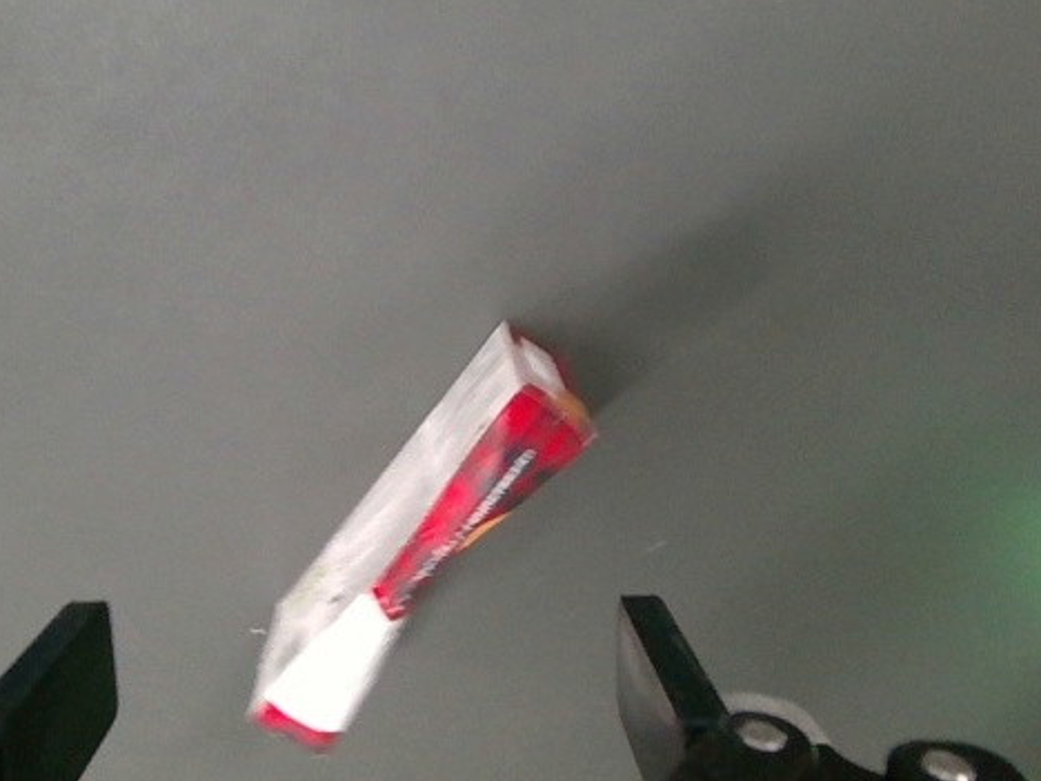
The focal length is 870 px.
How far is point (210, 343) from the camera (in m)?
0.459
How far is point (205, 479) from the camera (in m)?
0.481
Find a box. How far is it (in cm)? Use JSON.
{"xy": [428, 530], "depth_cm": 37.3}
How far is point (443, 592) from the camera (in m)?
0.508
